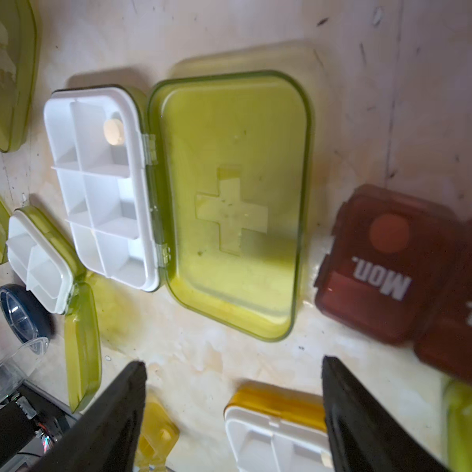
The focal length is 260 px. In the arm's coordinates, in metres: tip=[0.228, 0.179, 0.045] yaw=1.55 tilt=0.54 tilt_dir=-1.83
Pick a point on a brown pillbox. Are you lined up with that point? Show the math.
Brown pillbox: pixel (463, 303)
Where the gripper would land: (268, 326)
Offset right in the picture: about 0.057 m
Offset up in the picture: about 0.043 m
Picture right, in the arm's axes = (cos(yaw), sin(yaw)) = (cos(1.55), sin(1.55)) = (0.021, 1.000)
Picture up, in the arm's axes = (-sin(yaw), cos(yaw)) = (-1.000, 0.021)
Move = offset right * picture right + offset up * picture up = 0.057 * (0.021, 1.000) + 0.043 * (-1.000, 0.021) = (-0.042, 0.058) m
Goal = tip + move = (0.228, 0.179) + (-0.042, 0.058) = (0.186, 0.237) m
Length of the move = sqrt((-0.042)^2 + 0.058^2) = 0.072 m
Lined up (within 0.02 m)? 0.072 >= 0.02, so no
